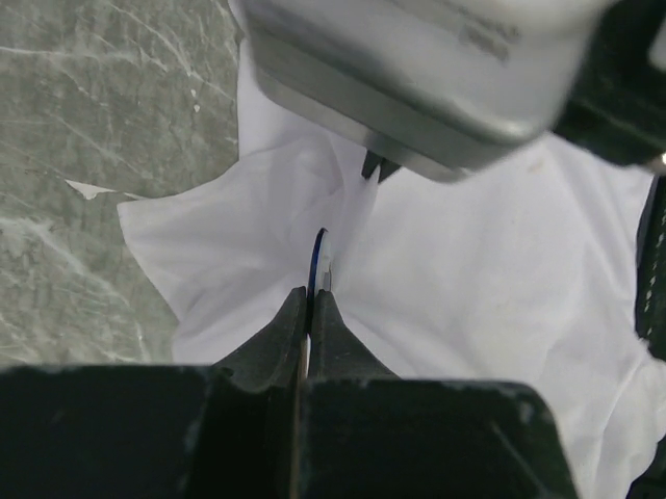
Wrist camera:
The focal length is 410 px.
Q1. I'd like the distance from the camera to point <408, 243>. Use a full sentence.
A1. The photo places point <408, 243> at a depth of 0.310 metres.

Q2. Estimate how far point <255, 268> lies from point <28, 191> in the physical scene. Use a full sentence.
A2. A straight line from point <28, 191> to point <255, 268> would be 0.154 metres long.

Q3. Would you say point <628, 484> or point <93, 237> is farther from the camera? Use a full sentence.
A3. Between point <628, 484> and point <93, 237>, the one lying at greater depth is point <628, 484>.

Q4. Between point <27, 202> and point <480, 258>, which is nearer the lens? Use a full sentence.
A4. Measured from the camera, the closer of point <480, 258> and point <27, 202> is point <27, 202>.

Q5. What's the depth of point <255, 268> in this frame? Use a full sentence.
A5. The estimated depth of point <255, 268> from the camera is 0.288 metres.

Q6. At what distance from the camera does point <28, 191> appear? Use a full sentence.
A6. Point <28, 191> sits 0.262 metres from the camera.

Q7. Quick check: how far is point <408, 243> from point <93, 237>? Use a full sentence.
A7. Measured in 3D, the distance from point <408, 243> to point <93, 237> is 0.221 metres.

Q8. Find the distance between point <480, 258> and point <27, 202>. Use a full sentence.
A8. The vector from point <480, 258> to point <27, 202> has a length of 0.323 metres.

